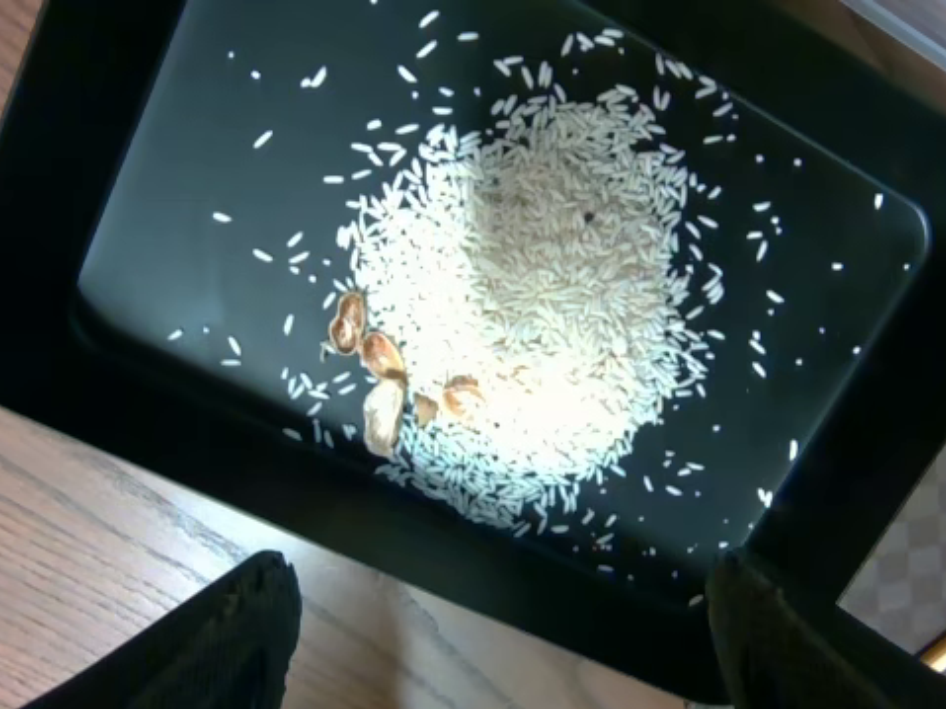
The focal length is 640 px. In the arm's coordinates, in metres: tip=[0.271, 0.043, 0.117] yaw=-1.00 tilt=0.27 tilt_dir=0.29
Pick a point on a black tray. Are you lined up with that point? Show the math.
Black tray: pixel (62, 348)
Going straight down, the gripper lands at: (467, 386)
Offset right in the picture ≈ -0.128 m
Offset up in the picture ≈ 0.013 m
Picture right, in the arm's axes = (cos(yaw), sin(yaw)) = (cos(-1.00), sin(-1.00)) = (0.540, -0.841)
Picture up, in the arm's axes = (-sin(yaw), cos(yaw)) = (0.841, 0.540)
Move = offset right · picture right + offset up · picture up = -0.128 · (0.540, -0.841) + 0.013 · (0.841, 0.540) = (-0.058, 0.115) m
New position = tip + move = (0.271, 0.043) + (-0.058, 0.115) = (0.213, 0.158) m
Distance to move = √((-0.058)² + 0.115²) = 0.129 m
Lined up (within 0.02 m)? 0.129 ≥ 0.02, so no
